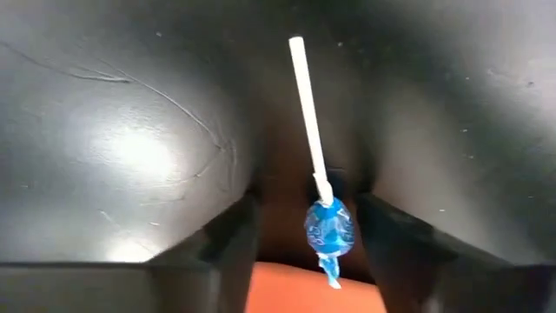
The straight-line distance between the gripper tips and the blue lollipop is 1.5 centimeters.
